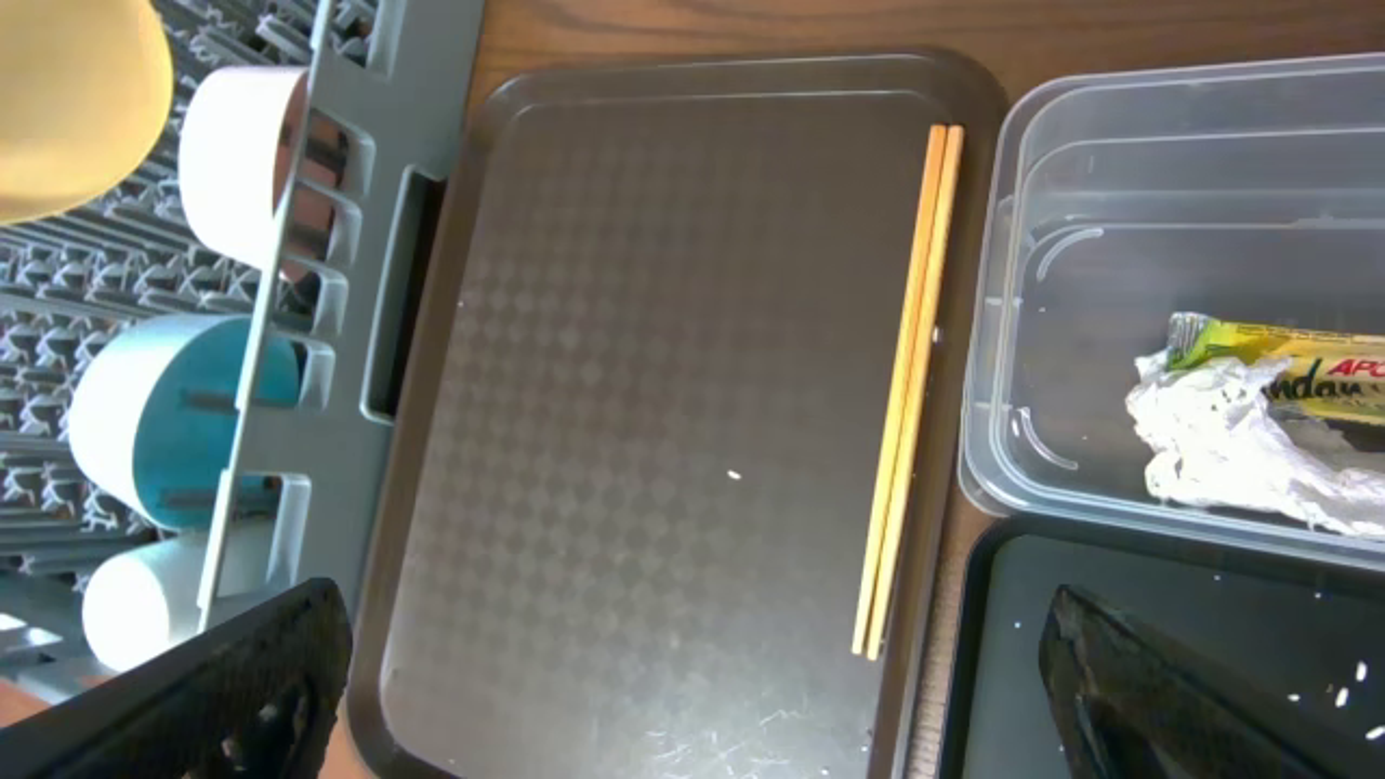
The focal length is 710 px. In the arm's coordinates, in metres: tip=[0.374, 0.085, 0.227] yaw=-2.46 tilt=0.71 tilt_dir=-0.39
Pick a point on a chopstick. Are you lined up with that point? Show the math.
Chopstick: pixel (944, 161)
Going straight down, the gripper lands at: (889, 556)
Offset right in the image ≈ 0.032 m
Offset up in the image ≈ 0.175 m
Image right, in the arm's axes = (cos(yaw), sin(yaw)) = (cos(-2.46), sin(-2.46)) = (-0.777, -0.630)
Image up, in the arm's axes = (-sin(yaw), cos(yaw)) = (0.630, -0.777)
Move = offset right * image right + offset up * image up = 0.032 * (-0.777, -0.630) + 0.175 * (0.630, -0.777) = (0.085, -0.156) m
New position = tip + move = (0.374, 0.085) + (0.085, -0.156) = (0.459, -0.071) m
Length of the move = sqrt(0.085^2 + (-0.156)^2) = 0.178 m
Lined up (within 0.02 m)? 0.178 >= 0.02, so no
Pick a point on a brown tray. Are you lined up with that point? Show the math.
Brown tray: pixel (613, 574)
Going straight down, the gripper lands at: (889, 556)
Offset right in the image ≈ -0.135 m
Offset up in the image ≈ -0.013 m
Image right, in the arm's axes = (cos(yaw), sin(yaw)) = (cos(-2.46), sin(-2.46)) = (-0.777, -0.630)
Image up, in the arm's axes = (-sin(yaw), cos(yaw)) = (0.630, -0.777)
Move = offset right * image right + offset up * image up = -0.135 * (-0.777, -0.630) + (-0.013) * (0.630, -0.777) = (0.097, 0.095) m
New position = tip + move = (0.374, 0.085) + (0.097, 0.095) = (0.471, 0.180) m
Length of the move = sqrt(0.097^2 + 0.095^2) = 0.136 m
Lined up (within 0.02 m)? 0.136 >= 0.02, so no
